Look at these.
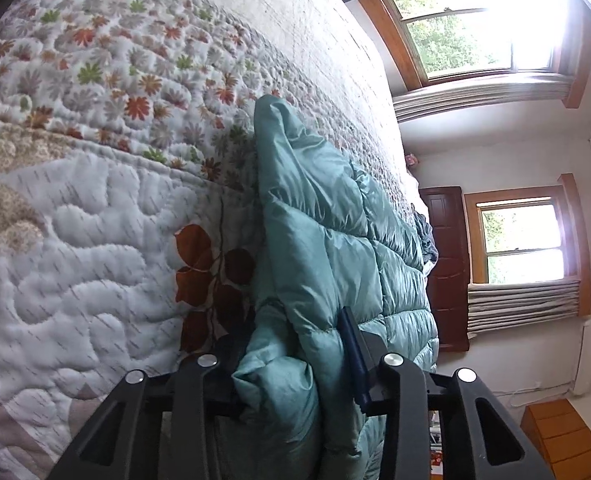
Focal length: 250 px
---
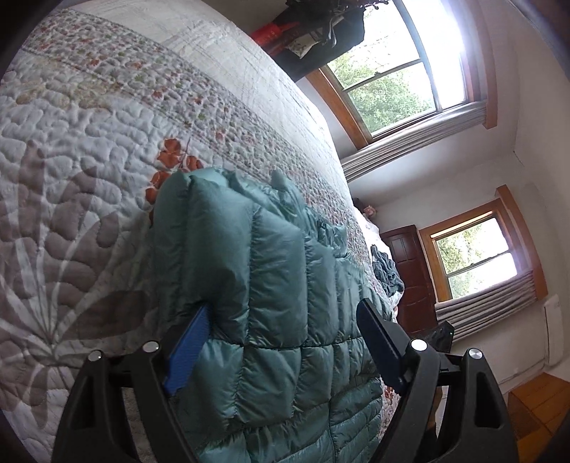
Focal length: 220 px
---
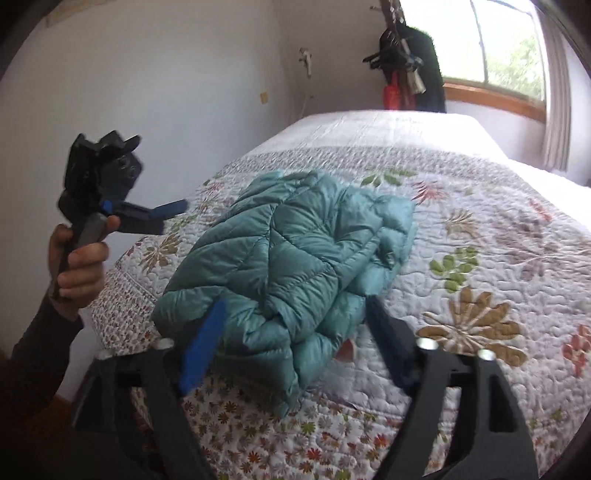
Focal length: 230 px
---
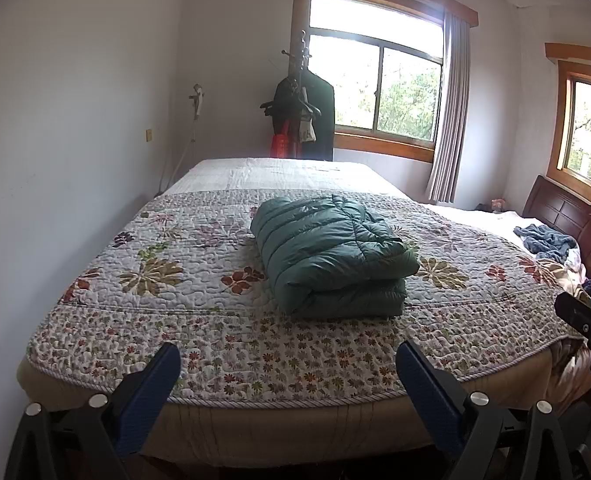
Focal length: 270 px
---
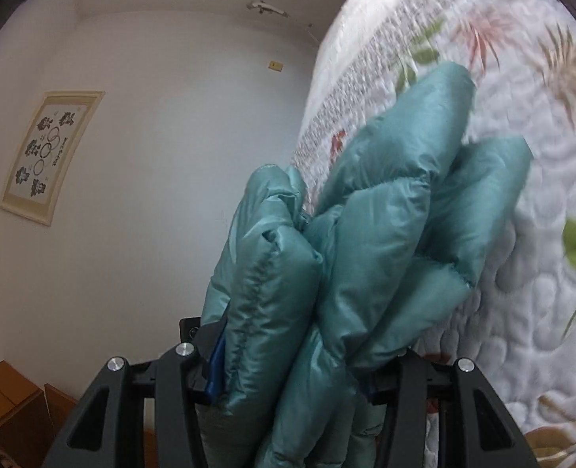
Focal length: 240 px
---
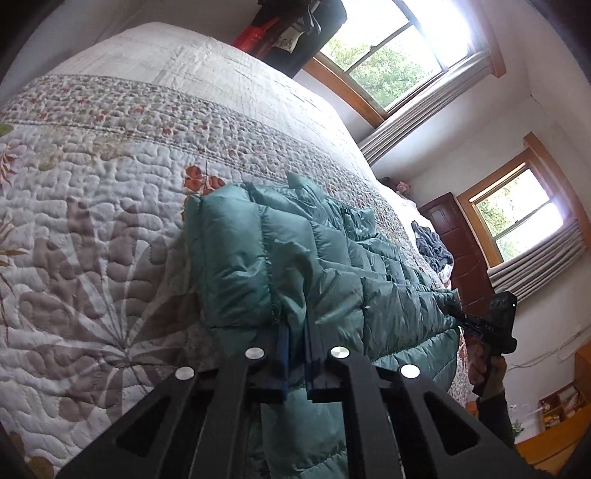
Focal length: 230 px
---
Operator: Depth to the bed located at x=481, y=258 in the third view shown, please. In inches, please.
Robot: 10.1
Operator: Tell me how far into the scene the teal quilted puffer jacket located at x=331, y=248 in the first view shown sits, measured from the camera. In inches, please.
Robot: 5.2
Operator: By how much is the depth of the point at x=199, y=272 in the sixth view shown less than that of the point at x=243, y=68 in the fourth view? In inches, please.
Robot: 67.1
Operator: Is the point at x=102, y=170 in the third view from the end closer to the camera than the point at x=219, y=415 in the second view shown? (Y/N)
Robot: N
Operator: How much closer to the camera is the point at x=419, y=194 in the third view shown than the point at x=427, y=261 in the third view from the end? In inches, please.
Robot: 4.7
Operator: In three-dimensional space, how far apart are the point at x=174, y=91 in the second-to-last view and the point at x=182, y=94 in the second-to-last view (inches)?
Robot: 2.5
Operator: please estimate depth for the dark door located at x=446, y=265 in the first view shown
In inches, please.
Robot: 89.6
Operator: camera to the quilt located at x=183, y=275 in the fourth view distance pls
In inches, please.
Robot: 17.5
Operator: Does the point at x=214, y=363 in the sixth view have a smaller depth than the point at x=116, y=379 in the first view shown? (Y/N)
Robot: N
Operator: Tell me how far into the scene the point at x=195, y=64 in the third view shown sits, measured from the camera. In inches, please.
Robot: 37.5
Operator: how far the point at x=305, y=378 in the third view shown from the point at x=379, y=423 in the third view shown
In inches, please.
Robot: 4.3
